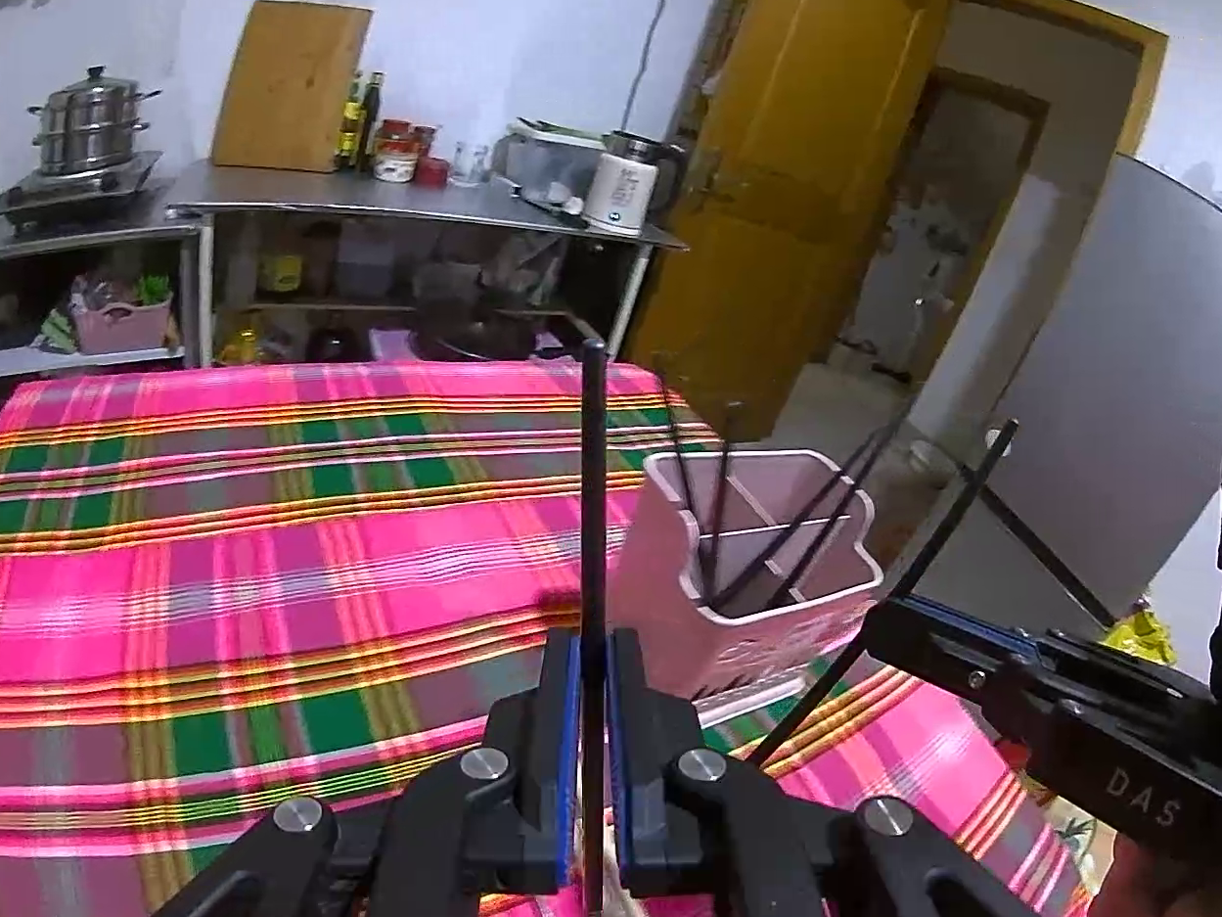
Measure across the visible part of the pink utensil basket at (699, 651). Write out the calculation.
Physical size ≈ 14.1 cm
Edge pixels: (743, 451), (746, 683)
Size in pixels = sqrt((746 - 743)^2 + (683 - 451)^2) = 232 px
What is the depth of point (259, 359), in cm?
134.6
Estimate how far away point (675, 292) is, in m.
1.625
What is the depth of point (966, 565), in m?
1.092
